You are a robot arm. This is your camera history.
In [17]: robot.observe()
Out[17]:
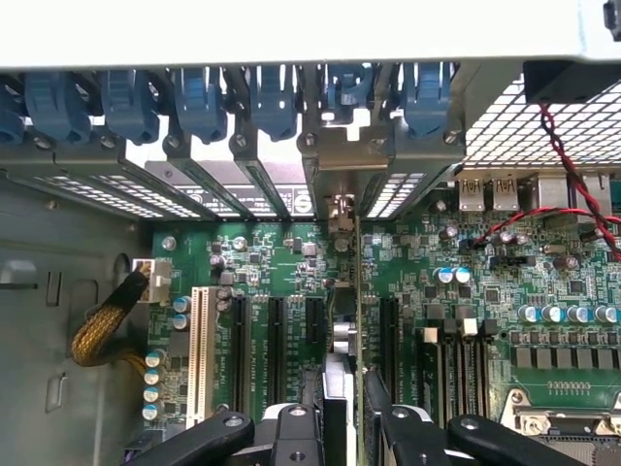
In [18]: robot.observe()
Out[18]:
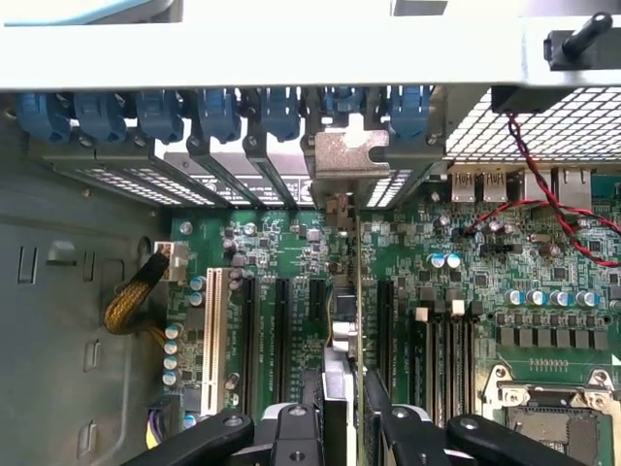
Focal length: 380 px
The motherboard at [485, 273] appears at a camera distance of 229 mm.
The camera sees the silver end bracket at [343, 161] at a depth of 131 mm.
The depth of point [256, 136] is 132 mm.
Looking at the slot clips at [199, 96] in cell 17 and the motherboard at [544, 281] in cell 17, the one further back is the motherboard.
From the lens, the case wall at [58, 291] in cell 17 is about 158 mm away.
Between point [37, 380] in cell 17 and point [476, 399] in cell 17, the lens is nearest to point [37, 380] in cell 17.
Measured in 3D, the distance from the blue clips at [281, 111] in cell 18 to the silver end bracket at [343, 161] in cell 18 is 27 mm.
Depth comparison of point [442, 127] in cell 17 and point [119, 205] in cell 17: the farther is point [119, 205] in cell 17.
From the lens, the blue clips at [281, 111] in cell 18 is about 120 mm away.
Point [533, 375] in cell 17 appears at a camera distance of 204 mm.
